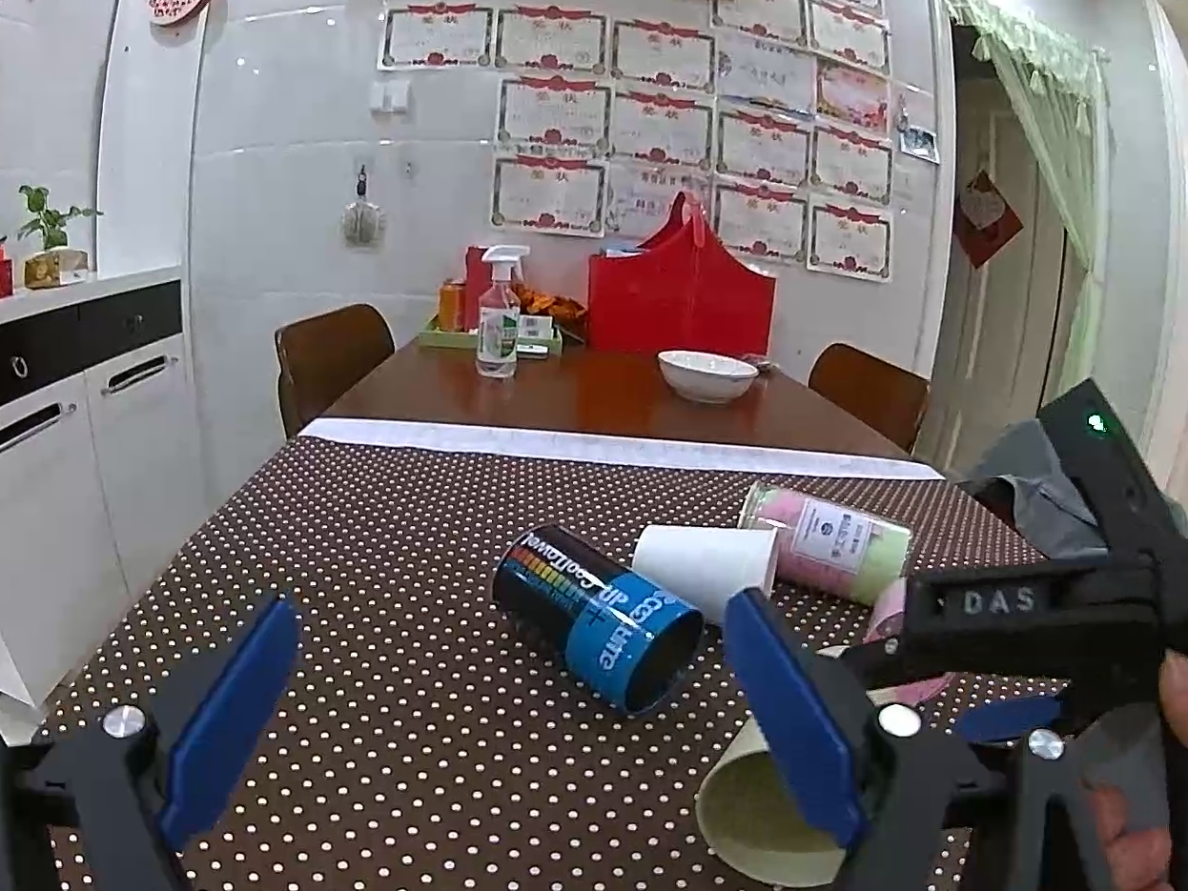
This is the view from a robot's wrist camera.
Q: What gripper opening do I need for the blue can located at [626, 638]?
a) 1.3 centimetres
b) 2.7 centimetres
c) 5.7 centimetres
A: c
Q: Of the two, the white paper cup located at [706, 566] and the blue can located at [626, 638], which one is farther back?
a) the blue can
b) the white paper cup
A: b
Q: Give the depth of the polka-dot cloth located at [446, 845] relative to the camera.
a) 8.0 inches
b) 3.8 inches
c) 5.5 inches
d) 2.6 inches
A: a
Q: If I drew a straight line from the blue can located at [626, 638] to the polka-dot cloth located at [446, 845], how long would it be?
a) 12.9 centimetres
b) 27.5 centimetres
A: a
